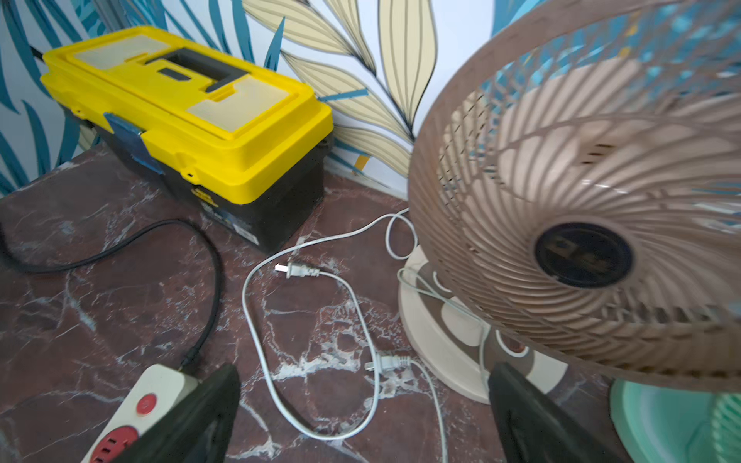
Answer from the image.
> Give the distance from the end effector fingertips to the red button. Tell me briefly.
11.1 inches.
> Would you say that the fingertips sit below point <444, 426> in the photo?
No.
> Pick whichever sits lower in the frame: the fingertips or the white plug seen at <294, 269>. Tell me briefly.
The fingertips are lower in the frame.
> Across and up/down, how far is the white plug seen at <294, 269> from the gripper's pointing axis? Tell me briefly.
You'd move 3.8 inches to the left and 4.4 inches down.
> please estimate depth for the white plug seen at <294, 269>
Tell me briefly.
It's roughly 13.7 inches from the lens.
